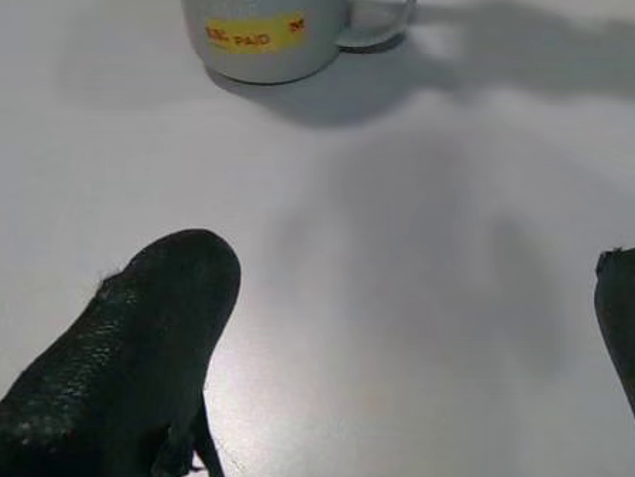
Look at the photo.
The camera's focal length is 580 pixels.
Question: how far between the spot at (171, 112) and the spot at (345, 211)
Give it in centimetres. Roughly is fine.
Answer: approximately 10 cm

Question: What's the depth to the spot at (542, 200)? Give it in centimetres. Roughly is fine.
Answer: approximately 22 cm

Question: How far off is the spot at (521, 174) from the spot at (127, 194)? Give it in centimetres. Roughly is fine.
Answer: approximately 16 cm

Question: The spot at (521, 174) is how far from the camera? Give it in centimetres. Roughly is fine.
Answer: approximately 23 cm

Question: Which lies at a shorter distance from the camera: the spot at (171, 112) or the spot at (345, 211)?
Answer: the spot at (345, 211)

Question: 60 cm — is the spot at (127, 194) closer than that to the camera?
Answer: yes

